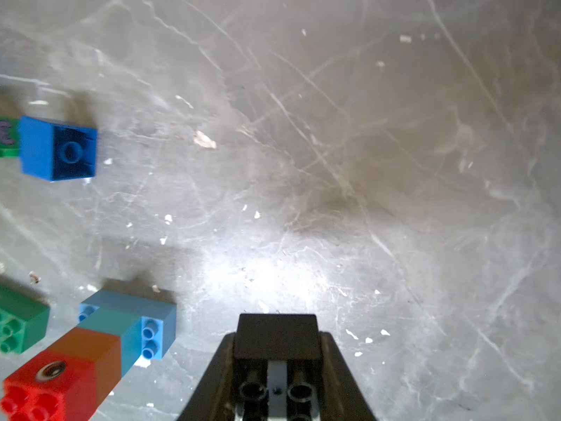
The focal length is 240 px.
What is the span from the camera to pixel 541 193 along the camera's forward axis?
15.0cm

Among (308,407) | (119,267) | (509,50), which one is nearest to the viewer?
(308,407)

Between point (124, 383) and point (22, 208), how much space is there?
0.157 meters

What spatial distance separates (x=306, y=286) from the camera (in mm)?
172

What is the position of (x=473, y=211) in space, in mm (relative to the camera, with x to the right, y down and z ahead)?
(122, 1, 154)

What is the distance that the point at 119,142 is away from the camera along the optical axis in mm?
159

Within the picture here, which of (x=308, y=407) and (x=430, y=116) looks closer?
(x=308, y=407)

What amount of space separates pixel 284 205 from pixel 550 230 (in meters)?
0.167

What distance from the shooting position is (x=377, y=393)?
0.611 feet

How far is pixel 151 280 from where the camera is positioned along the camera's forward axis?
17.9cm

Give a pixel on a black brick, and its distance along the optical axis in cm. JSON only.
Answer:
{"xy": [277, 328], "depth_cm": 8.5}

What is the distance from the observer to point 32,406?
110 millimetres

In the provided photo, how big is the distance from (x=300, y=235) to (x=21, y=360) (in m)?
0.272

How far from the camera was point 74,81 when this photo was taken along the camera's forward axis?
153 millimetres

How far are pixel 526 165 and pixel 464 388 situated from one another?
0.154 meters

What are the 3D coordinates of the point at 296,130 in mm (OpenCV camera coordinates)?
(10, -47, 151)

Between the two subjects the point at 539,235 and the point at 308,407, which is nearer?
the point at 308,407

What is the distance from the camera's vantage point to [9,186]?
171 mm
